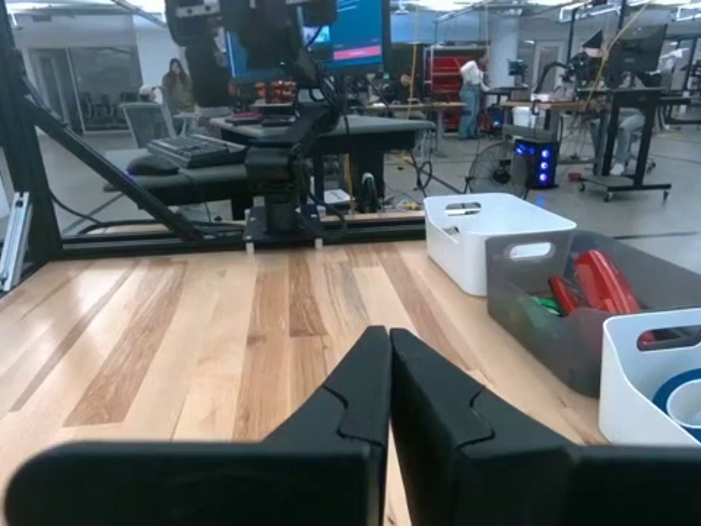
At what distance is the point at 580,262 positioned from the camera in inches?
20.01

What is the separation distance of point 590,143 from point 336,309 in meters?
5.492

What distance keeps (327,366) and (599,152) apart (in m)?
5.084

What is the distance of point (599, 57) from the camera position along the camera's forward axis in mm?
4334

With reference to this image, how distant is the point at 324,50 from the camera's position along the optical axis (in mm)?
1057

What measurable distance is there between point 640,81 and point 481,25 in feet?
5.224

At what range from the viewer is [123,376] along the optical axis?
0.426m

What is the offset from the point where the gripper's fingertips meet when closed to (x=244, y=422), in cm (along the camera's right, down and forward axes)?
(-9.1, 10.4, 25.5)

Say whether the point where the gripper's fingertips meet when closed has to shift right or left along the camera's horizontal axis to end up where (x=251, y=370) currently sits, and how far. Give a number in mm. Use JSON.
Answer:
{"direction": "left", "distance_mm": 99}

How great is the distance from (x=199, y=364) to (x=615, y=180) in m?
4.943

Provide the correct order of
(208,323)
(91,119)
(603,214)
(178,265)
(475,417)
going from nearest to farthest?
(475,417) → (208,323) → (178,265) → (603,214) → (91,119)

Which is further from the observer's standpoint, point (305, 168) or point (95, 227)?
point (95, 227)

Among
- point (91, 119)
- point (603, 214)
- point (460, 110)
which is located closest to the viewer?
point (603, 214)

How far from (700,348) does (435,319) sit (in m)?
0.236

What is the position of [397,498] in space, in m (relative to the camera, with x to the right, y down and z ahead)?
(0.030, 0.147, 0.296)

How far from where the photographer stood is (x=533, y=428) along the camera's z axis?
0.205 ft

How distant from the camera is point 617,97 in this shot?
4.128 meters

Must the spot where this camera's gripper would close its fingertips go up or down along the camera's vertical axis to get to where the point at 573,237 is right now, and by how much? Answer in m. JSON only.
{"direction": "up", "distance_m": 0.048}

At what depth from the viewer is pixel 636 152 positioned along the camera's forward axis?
15.800 feet

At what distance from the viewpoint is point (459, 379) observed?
0.254ft

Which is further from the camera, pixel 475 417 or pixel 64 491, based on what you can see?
pixel 475 417

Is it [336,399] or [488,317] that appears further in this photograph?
[488,317]

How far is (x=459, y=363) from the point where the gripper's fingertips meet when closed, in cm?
35.1

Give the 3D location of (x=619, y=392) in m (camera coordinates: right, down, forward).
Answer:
(0.181, 0.087, 0.319)

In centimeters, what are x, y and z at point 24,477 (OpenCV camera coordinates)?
(-2.4, 1.6, 3.4)

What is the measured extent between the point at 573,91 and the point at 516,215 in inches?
183.77

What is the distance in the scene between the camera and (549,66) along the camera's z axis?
183.06 inches
